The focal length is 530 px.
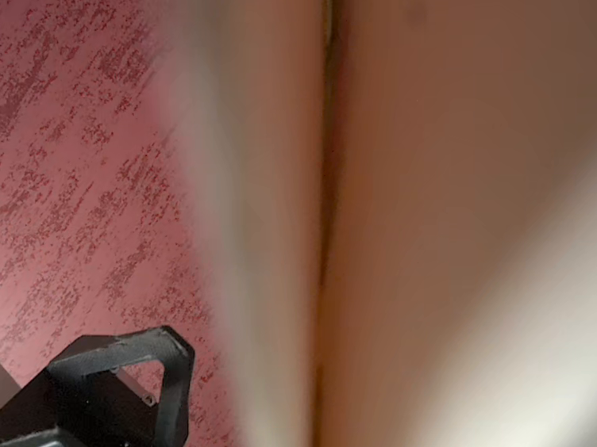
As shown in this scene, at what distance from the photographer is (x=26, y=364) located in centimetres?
59.3

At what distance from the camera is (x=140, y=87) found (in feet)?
2.005

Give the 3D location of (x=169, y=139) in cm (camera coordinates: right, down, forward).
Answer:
(-14.7, -9.1, 61.7)

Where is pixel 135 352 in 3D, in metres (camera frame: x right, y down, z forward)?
(-0.060, 0.045, 0.203)

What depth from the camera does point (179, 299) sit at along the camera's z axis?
0.621m

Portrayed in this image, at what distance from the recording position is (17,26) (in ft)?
1.927

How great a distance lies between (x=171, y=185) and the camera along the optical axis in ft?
2.026

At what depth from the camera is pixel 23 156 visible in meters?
0.590

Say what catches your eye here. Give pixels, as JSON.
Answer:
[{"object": "book", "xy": [549, 156]}]

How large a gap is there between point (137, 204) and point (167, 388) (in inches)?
16.97

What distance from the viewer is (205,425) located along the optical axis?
24.77 inches

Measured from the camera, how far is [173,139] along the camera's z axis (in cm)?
61.8

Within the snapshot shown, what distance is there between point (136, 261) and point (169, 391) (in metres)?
0.425

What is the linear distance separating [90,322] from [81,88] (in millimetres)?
245
